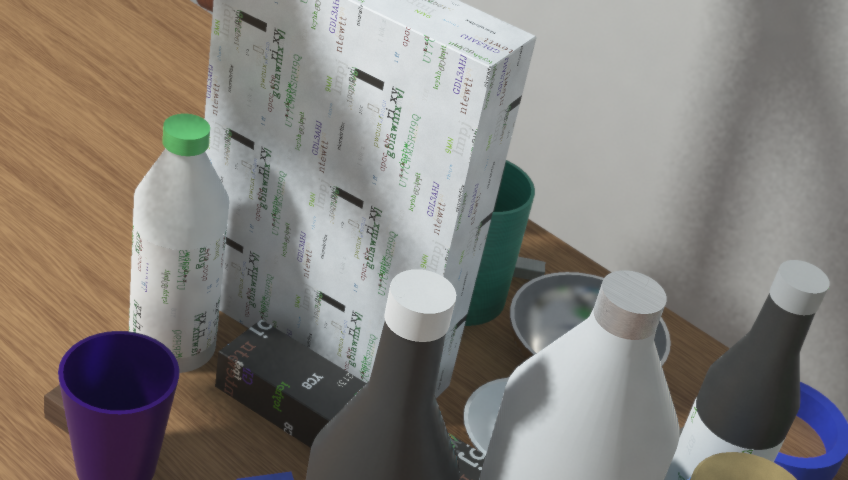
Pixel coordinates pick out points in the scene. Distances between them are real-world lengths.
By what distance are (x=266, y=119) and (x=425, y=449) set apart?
32.9cm

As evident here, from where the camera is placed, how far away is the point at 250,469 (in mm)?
877

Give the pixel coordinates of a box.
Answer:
[357, 158]

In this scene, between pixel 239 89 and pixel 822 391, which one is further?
pixel 822 391

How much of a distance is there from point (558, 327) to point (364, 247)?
0.230 metres

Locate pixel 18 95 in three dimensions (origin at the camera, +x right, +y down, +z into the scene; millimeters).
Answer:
(-365, -130, 1173)

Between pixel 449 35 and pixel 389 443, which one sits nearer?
pixel 389 443

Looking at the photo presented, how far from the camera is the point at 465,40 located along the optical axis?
771mm

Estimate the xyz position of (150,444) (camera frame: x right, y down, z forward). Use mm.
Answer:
(-171, 128, 816)

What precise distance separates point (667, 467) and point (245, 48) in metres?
0.402

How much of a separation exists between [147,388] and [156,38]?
537mm

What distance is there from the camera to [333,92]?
828 mm

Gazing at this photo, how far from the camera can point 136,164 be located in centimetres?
112.2

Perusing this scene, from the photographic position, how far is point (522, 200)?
101.6 cm

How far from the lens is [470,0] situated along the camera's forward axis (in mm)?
1581

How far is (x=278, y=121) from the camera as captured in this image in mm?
867

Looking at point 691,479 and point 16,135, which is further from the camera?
point 16,135

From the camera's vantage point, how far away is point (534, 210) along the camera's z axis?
1.643m

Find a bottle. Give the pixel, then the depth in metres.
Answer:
(179, 245), 0.862 metres
